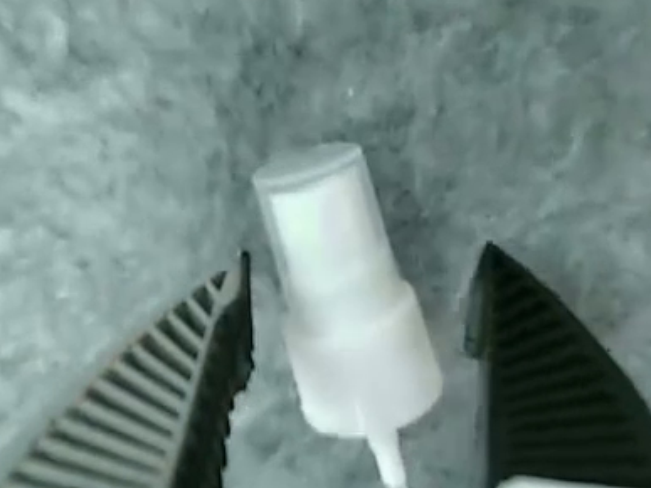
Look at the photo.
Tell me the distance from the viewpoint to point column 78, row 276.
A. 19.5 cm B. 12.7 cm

B.

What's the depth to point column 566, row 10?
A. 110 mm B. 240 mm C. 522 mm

A.

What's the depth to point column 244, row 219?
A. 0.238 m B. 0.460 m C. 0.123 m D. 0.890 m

C.

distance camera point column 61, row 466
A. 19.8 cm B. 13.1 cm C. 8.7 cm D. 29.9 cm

C.

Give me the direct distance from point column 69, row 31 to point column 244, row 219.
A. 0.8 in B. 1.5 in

B.

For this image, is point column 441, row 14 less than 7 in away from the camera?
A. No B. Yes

B.

